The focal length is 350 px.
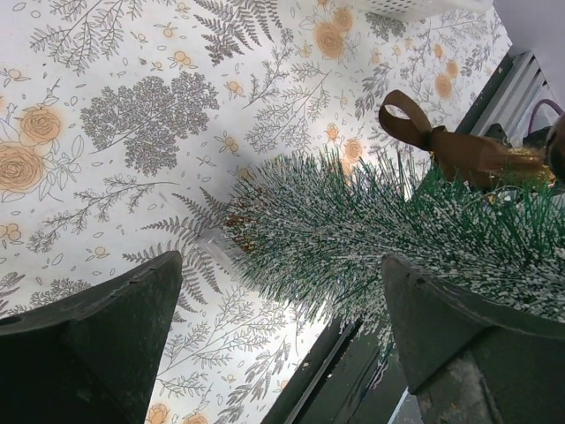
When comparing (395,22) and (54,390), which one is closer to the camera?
(54,390)

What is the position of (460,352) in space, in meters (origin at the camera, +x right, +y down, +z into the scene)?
(0.043, 0.033, 0.082)

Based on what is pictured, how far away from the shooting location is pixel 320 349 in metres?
0.41

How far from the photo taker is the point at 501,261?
16.0cm

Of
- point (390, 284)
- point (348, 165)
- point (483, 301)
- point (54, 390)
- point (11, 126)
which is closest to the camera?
point (54, 390)

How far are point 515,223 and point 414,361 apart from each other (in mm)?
88

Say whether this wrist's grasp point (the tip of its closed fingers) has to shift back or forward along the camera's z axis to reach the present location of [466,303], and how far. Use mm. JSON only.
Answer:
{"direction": "back", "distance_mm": 61}

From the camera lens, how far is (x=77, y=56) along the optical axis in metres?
0.30

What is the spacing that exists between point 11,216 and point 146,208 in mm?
102

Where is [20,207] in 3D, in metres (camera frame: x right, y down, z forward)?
(-0.213, -0.007, 0.275)

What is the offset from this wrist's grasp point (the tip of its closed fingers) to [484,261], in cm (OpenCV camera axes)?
(10.0, 0.3, 1.7)

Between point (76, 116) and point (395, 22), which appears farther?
point (395, 22)

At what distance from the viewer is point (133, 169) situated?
12.47 inches

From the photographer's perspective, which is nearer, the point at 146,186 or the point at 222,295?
the point at 146,186

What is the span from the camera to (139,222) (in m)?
0.32

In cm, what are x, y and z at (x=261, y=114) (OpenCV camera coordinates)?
(-2.4, -11.2, 38.3)

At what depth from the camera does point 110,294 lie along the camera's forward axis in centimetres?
9.4

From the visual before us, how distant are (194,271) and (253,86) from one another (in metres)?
0.21

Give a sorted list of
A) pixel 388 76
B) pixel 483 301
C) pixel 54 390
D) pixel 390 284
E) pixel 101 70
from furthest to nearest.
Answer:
pixel 388 76, pixel 101 70, pixel 390 284, pixel 483 301, pixel 54 390

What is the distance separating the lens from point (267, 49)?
39.0 centimetres

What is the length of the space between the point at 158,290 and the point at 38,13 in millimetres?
303

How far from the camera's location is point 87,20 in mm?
304

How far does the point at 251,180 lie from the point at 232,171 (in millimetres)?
23

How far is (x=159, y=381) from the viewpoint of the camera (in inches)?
12.54

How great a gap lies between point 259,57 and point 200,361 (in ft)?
1.08

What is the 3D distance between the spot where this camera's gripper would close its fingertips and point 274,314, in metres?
0.25

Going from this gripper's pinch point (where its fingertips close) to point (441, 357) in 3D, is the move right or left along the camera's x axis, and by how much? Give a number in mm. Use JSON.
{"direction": "right", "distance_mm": 45}
